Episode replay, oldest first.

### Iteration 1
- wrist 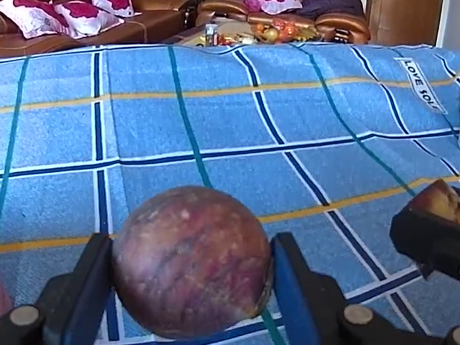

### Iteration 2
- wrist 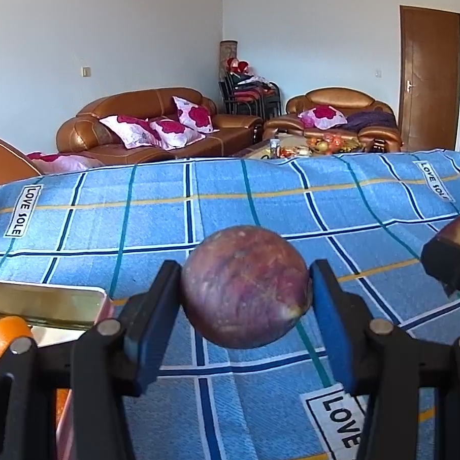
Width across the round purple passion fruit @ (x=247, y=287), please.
45 mm
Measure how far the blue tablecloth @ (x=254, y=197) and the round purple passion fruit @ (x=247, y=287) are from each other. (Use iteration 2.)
300 mm
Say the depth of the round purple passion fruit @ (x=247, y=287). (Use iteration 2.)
95 mm
